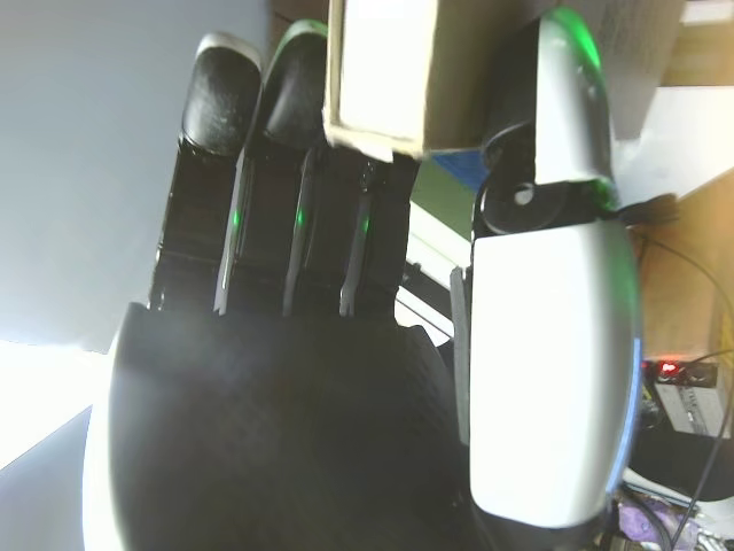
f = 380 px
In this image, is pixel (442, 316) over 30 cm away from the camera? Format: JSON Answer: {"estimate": true}
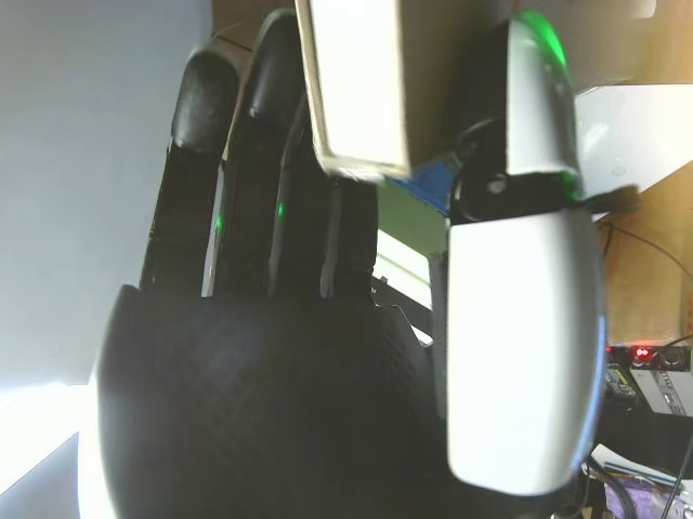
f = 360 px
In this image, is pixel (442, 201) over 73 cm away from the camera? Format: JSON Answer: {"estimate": false}
